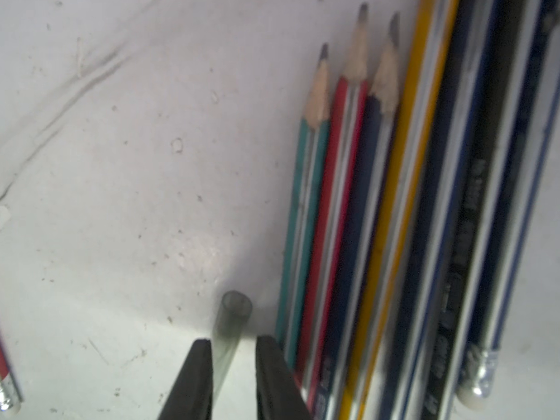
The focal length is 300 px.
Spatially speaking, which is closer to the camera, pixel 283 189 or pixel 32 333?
pixel 283 189

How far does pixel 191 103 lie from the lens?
3.20 inches

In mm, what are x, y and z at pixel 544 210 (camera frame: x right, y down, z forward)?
(63, -1, 86)

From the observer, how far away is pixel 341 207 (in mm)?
84

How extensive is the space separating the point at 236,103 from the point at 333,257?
48 millimetres

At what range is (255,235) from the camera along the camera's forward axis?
0.09 meters

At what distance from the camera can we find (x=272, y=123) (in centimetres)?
8.2

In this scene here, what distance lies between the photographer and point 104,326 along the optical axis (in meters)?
0.11

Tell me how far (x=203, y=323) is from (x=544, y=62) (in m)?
0.11

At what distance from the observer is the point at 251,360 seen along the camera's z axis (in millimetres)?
110

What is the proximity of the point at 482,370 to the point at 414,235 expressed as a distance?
0.130 ft

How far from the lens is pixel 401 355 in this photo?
9.9 centimetres

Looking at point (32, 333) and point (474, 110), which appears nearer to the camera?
point (474, 110)

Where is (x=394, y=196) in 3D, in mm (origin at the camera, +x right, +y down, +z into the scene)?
(27, -4, 81)

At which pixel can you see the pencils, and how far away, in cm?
[394,198], 8.1 cm

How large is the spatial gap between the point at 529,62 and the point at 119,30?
98 mm

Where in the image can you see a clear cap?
(236, 307)

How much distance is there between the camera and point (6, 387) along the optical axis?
12.9cm
